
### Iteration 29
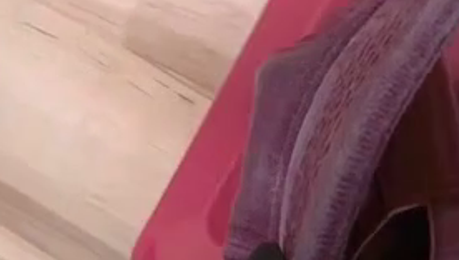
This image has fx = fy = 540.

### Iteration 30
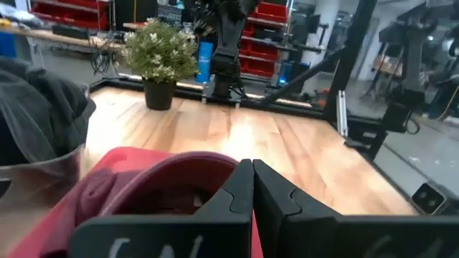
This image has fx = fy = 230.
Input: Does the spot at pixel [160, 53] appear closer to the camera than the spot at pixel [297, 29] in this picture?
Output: Yes
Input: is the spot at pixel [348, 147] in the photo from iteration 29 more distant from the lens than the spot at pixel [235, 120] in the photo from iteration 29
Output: No
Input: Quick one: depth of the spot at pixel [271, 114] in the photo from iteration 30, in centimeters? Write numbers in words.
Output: Seventy centimetres
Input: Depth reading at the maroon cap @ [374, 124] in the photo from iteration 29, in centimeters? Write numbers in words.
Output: Eight centimetres
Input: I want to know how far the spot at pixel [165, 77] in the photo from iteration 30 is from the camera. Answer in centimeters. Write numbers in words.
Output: Fifty-four centimetres
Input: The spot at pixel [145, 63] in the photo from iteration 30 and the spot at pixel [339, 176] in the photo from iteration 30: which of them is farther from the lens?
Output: The spot at pixel [145, 63] in the photo from iteration 30
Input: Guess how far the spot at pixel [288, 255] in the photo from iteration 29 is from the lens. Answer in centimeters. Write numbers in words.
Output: Nine centimetres
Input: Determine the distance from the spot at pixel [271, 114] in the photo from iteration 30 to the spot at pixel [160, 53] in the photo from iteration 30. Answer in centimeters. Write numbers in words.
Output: Thirty-five centimetres
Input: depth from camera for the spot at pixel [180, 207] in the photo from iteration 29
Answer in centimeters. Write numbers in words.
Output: Thirty-one centimetres
